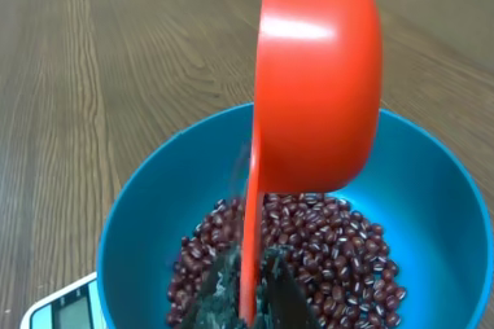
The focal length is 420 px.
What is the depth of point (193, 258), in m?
0.223
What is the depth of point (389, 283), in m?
0.213
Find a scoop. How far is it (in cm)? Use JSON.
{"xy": [318, 83], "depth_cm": 8.8}
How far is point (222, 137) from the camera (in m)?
0.251
